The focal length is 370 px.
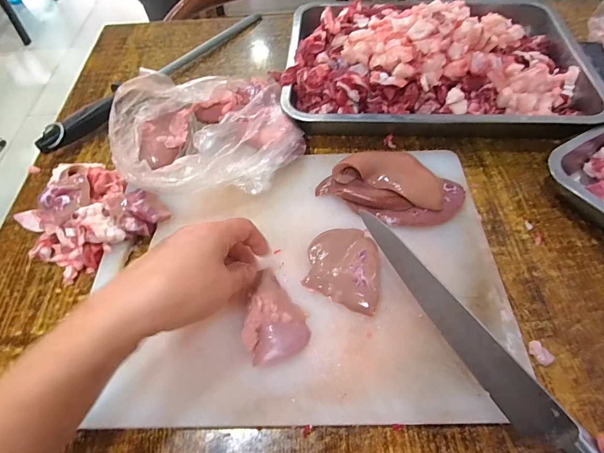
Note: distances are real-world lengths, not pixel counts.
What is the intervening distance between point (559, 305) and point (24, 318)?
0.508 metres

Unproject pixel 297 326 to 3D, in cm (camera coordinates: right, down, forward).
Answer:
(-0.4, 8.7, 32.0)

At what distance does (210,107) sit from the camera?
0.501 m

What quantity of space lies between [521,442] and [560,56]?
1.689 feet

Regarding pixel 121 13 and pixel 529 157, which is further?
pixel 121 13

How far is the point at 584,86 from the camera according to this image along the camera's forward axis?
0.467 m

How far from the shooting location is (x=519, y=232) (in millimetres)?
391

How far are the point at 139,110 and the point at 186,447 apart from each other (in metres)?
0.359

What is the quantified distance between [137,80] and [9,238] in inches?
8.92

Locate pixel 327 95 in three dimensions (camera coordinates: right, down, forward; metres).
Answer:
(0.032, -0.161, 0.458)

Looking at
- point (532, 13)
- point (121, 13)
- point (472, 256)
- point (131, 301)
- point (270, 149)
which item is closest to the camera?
point (131, 301)

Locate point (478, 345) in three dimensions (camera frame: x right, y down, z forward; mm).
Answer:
(128, 86, 268)

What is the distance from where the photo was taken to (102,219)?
1.247 feet

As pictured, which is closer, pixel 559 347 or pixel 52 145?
pixel 559 347

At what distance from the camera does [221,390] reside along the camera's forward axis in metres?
0.300

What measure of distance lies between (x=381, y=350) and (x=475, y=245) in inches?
5.81

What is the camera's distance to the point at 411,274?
307 mm

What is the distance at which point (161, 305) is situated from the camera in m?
0.229

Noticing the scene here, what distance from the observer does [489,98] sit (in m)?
0.459

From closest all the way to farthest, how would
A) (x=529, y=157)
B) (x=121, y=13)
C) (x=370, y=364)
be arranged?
1. (x=370, y=364)
2. (x=529, y=157)
3. (x=121, y=13)

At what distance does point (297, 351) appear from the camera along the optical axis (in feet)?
1.037

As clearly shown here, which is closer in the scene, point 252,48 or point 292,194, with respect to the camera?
point 292,194
